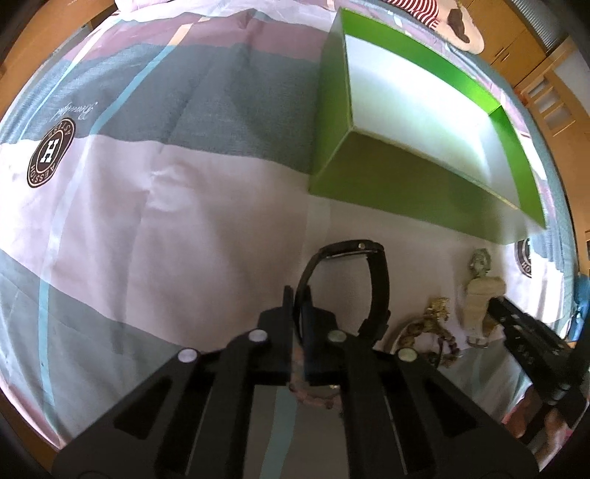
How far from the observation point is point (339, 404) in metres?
0.123

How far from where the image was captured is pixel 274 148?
0.160 meters

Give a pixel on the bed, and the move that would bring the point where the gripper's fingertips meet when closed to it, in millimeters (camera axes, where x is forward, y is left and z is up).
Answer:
(184, 227), offset (2, 70, 39)

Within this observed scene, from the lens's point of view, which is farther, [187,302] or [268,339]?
[187,302]

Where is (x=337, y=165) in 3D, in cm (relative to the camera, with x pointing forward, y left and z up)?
(11.7, -2.3, 3.7)

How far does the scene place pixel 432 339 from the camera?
14.9 centimetres

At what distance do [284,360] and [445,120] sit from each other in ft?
1.082

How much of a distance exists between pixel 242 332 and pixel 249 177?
10.1 cm

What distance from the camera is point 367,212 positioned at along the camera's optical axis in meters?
0.163

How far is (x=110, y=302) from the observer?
0.108 metres

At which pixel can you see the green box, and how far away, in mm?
(405, 184), 123 mm

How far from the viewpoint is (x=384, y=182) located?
0.417ft

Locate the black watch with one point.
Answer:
[354, 280]

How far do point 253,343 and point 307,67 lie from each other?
25.3 cm

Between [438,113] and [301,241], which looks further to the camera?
[438,113]

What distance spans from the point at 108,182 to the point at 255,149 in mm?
119

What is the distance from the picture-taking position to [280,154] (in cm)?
16.0

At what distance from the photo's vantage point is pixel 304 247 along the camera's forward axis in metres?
0.146

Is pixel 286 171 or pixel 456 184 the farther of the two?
pixel 286 171

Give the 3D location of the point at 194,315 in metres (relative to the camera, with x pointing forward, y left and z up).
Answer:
(0.121, 0.060, -0.049)
